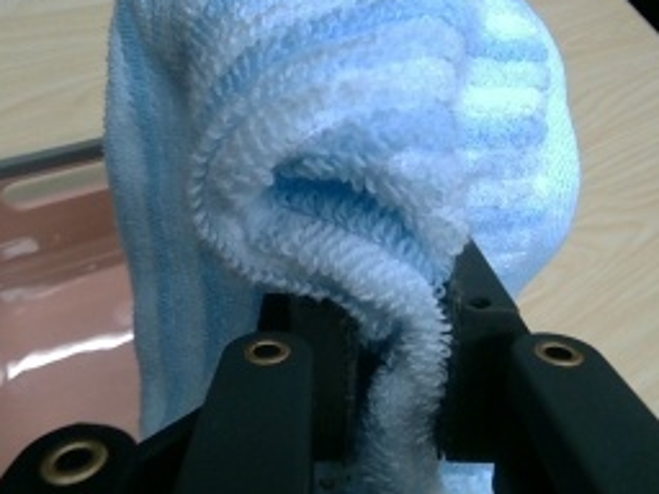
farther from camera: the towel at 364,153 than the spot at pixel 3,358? nope
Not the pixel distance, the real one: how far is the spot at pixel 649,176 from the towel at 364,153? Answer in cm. 51.9 centimetres
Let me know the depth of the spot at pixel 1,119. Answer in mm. 378 millimetres
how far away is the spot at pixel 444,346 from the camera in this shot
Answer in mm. 80 millimetres
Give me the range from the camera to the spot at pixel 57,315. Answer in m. 0.325 metres
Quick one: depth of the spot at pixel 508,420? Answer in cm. 7.6 centimetres
